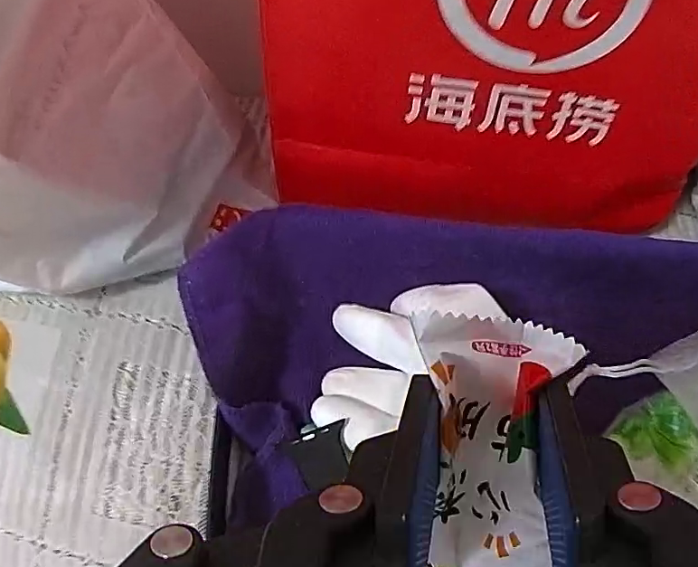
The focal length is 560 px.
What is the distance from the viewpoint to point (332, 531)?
0.07 metres

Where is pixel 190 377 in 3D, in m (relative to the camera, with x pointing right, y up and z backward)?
(-0.077, -0.045, -0.258)

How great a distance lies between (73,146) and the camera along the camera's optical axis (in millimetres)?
193

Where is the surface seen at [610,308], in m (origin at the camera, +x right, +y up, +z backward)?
(0.136, -0.015, -0.268)

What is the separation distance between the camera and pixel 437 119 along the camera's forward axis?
24.0 centimetres

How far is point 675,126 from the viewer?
0.734ft

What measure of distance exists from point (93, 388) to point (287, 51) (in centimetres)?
18.0

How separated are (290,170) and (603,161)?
0.16m

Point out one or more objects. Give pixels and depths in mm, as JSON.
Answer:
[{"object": "white snack packet", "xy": [486, 492], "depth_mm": 120}, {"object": "white glove", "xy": [386, 335], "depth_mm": 234}, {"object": "purple cloth", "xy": [278, 275], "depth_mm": 256}]

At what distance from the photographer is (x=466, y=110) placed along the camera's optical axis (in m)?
0.23

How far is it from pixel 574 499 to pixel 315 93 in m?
0.21

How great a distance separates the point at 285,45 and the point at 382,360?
0.14 meters

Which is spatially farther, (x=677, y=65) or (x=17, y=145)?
(x=677, y=65)

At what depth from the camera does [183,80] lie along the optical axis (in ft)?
0.77

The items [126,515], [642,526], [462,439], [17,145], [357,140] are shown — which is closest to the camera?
[642,526]

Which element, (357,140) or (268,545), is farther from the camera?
(357,140)

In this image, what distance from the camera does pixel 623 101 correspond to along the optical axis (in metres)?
0.22

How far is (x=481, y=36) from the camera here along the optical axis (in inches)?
7.93
